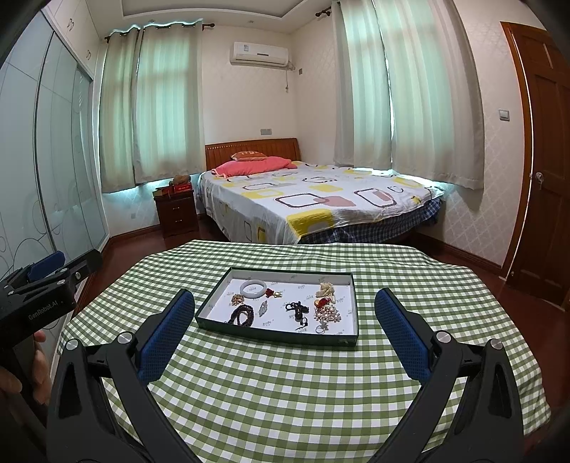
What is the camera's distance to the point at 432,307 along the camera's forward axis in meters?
0.420

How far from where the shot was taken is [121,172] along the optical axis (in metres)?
1.980

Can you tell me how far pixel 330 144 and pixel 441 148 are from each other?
1.485 metres

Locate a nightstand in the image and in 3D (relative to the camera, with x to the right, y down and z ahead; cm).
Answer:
[176, 210], at (-120.3, -21.2, 223.6)

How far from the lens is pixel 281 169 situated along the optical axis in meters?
2.504

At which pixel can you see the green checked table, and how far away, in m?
[285,392], 0.285 m

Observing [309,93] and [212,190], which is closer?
[212,190]

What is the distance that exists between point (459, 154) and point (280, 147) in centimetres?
236.2

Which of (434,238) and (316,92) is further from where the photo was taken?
(316,92)

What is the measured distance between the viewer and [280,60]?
8.179 feet

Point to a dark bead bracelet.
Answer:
(243, 315)

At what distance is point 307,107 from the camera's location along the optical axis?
108.94 inches

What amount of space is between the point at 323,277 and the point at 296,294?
8.3 centimetres

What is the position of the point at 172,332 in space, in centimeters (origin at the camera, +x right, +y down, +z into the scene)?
(-5.1, 4.7, 8.3)

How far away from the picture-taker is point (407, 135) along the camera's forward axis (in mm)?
1566

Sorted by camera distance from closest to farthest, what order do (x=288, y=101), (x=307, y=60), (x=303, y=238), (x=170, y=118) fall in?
(x=303, y=238) < (x=170, y=118) < (x=307, y=60) < (x=288, y=101)

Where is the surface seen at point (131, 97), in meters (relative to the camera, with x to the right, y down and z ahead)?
(-1.800, -1.562, 1.755)

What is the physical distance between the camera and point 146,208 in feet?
7.699

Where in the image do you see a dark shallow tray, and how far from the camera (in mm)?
[278, 335], 381 mm

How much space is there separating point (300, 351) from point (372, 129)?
2106mm

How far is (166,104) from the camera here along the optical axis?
2.051 m

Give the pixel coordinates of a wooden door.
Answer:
[545,160]

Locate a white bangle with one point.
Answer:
(253, 287)
